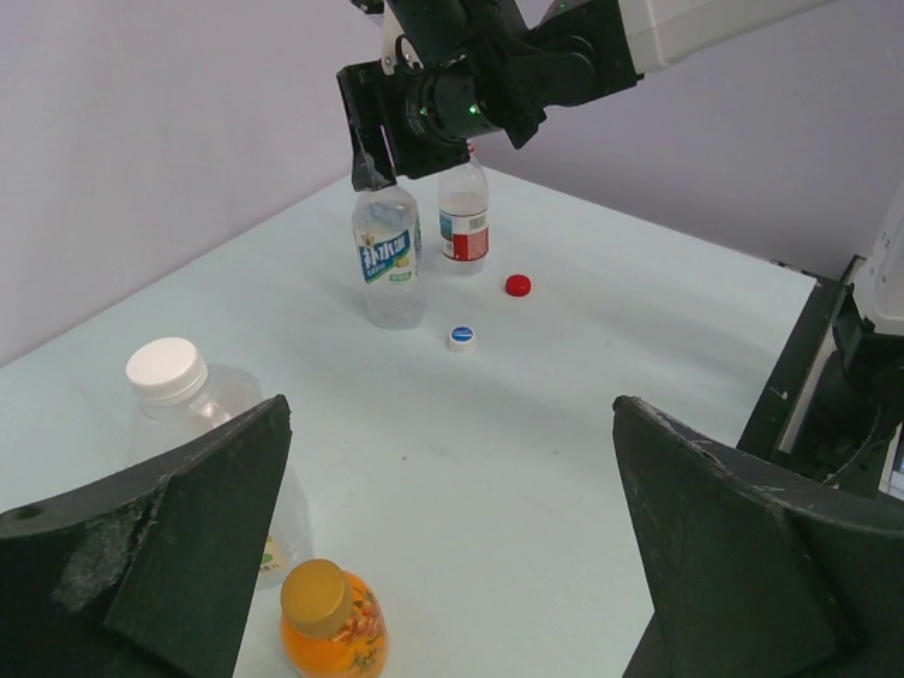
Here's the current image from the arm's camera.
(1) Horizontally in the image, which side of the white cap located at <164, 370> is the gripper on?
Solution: right
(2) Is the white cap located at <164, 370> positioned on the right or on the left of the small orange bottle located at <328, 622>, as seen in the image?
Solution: left
